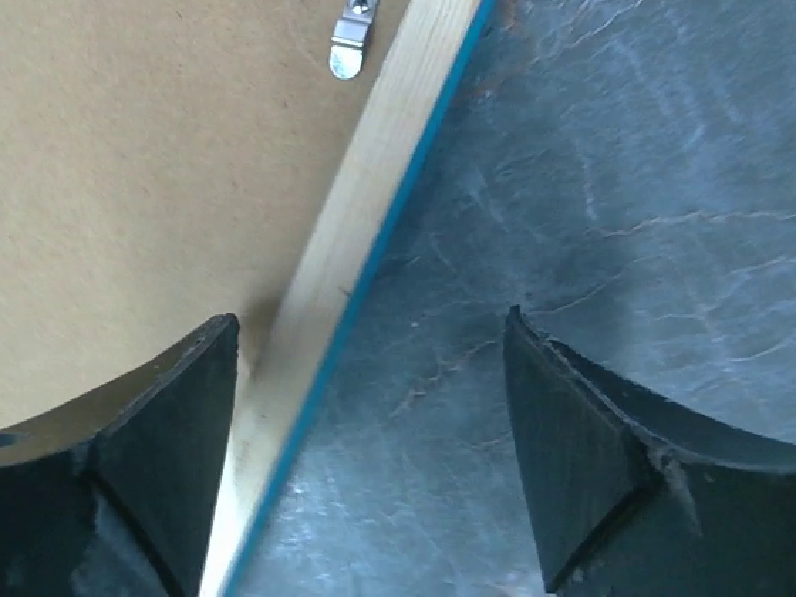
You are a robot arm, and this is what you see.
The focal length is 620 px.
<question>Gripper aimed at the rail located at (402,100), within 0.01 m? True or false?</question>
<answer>False</answer>
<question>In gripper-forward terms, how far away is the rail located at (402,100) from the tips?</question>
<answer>Approximately 0.047 m.</answer>
